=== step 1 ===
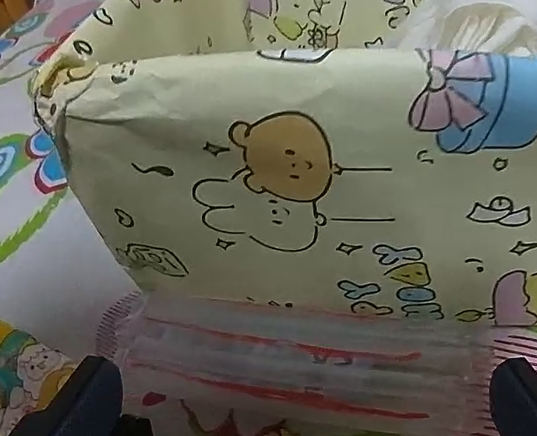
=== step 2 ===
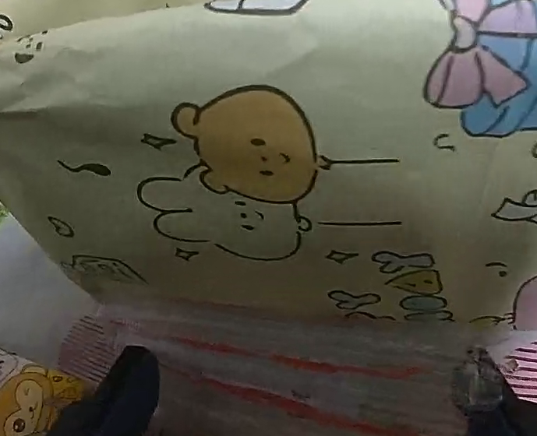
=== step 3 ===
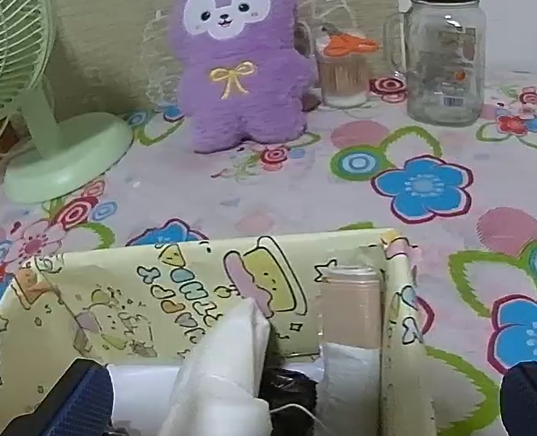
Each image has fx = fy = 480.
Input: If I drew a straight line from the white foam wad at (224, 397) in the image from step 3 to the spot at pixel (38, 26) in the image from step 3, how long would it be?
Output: The distance is about 14.1 inches.
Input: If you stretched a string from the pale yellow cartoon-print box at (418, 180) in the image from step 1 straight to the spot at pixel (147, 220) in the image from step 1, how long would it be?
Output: Around 2.6 inches, point to point.
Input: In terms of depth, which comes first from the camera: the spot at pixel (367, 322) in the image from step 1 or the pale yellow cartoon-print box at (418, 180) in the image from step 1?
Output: It's the pale yellow cartoon-print box at (418, 180) in the image from step 1.
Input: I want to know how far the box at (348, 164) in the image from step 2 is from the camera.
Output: The box at (348, 164) in the image from step 2 sits about 2.7 inches away.
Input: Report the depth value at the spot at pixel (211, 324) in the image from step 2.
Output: I'd say 5.4 inches.
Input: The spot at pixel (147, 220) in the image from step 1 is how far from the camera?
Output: Close to 4.6 inches.
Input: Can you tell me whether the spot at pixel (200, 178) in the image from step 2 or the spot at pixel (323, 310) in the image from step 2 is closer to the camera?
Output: The spot at pixel (200, 178) in the image from step 2 sits closer.
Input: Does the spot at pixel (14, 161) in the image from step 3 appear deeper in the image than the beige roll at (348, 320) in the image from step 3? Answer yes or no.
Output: yes
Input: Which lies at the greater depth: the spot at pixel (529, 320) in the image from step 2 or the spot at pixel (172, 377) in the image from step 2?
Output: The spot at pixel (172, 377) in the image from step 2 is further.
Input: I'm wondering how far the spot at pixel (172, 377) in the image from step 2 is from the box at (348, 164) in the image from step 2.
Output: ~3.6 inches
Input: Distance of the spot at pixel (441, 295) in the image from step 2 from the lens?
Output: Around 3.9 inches.
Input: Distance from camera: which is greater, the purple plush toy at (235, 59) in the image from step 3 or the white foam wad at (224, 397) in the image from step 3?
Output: The purple plush toy lies farther out.
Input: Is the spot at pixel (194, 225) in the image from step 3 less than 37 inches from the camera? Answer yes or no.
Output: yes
